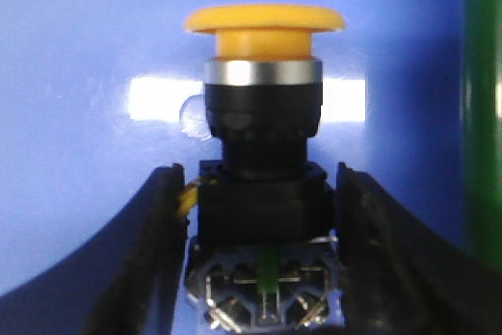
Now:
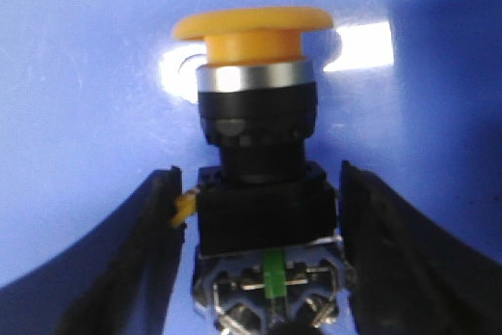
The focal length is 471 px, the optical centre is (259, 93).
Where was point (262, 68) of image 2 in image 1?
moved
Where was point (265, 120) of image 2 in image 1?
moved
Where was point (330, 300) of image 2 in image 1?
moved
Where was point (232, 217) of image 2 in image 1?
moved
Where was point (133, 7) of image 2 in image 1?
[146, 45]
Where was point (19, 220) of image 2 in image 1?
[15, 228]
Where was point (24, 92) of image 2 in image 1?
[36, 110]
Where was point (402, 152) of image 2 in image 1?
hidden
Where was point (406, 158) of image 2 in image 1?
hidden
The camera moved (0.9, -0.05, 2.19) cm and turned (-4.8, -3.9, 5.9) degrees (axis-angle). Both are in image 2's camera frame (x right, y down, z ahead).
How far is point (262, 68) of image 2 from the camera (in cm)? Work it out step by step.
Same point in image 1: it moved, so can't triangulate
Depth ~ 10.7 cm
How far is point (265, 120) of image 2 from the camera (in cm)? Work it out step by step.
Same point in image 1: it moved, so can't triangulate
Depth ~ 10.7 cm
